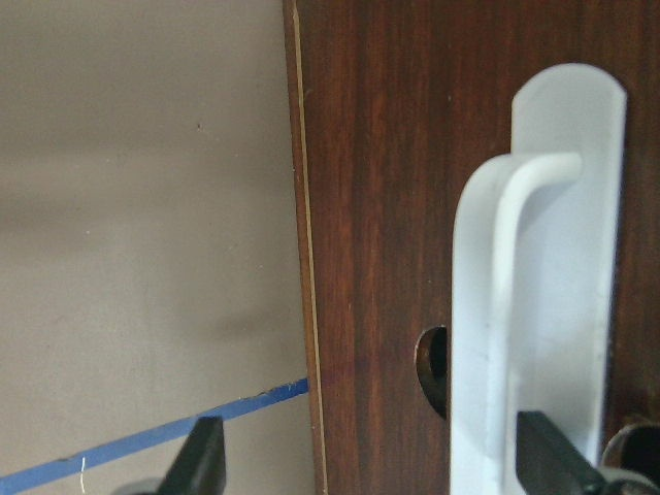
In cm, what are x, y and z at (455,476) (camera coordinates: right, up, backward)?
(3.5, -6.8, -14.0)

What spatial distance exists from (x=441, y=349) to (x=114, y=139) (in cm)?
16.6

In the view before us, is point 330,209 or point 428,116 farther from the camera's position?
point 330,209

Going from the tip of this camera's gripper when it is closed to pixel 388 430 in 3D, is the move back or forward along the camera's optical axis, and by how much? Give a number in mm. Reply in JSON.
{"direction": "forward", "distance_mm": 66}

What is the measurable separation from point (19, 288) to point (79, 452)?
0.084 metres

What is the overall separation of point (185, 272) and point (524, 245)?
16.6 centimetres

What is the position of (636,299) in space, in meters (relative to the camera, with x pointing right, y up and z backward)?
(0.077, -0.014, -0.121)

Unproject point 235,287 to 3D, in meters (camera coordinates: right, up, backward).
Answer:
(-0.053, -0.023, -0.254)

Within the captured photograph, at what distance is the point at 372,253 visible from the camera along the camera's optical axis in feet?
0.699

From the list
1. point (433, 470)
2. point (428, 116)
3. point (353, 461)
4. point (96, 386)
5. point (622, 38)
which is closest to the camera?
point (622, 38)

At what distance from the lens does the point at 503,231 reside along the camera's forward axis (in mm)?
112

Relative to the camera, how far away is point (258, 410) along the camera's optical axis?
274 mm

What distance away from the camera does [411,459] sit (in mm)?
214

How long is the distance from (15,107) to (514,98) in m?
0.187

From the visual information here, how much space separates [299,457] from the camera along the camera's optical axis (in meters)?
0.296

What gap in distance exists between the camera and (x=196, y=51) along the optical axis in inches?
8.80

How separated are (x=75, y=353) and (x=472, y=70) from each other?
203 mm

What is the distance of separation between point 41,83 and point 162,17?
0.059m

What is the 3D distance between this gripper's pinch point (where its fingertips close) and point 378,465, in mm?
94

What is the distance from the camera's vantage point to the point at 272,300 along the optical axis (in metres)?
0.267

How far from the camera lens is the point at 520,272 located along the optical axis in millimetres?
135

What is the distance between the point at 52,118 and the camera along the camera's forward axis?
19.6cm

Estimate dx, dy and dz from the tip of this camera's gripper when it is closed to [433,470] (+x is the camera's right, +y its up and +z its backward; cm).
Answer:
(3.1, -3.6, -4.3)

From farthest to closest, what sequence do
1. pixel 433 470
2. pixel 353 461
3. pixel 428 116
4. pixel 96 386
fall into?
pixel 353 461 → pixel 96 386 → pixel 433 470 → pixel 428 116

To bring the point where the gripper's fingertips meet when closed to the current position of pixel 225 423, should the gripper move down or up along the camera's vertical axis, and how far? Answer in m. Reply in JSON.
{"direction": "down", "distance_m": 0.039}

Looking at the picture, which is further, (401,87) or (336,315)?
(336,315)
